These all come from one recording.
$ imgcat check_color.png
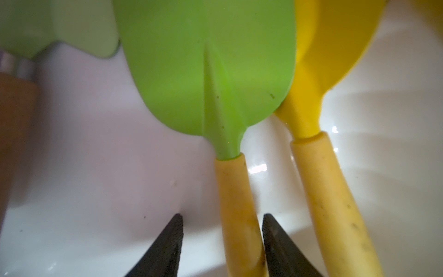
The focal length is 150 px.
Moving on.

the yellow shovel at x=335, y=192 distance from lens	66 mm
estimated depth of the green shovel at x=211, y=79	67 mm
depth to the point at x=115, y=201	89 mm
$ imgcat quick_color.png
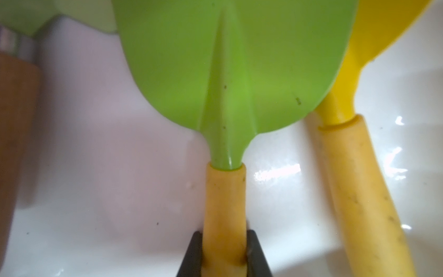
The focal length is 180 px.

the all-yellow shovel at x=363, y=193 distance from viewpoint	69 mm
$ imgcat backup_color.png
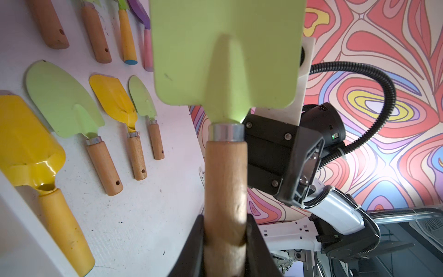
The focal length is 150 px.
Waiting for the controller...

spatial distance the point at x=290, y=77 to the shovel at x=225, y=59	35 mm
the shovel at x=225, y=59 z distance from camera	76 mm
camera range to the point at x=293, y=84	80 mm
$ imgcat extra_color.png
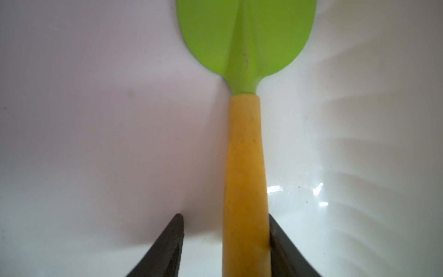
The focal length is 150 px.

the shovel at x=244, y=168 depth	77 mm
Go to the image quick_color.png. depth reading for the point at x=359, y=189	69 mm
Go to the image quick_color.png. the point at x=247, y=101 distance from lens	66 mm
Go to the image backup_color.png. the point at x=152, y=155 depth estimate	362 mm
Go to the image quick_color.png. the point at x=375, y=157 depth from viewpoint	69 mm
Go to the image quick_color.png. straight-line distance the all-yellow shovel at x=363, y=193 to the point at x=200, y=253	71 mm
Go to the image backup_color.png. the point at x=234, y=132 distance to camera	78 mm
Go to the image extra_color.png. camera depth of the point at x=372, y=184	78 mm
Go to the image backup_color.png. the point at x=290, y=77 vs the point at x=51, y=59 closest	The point at x=290, y=77
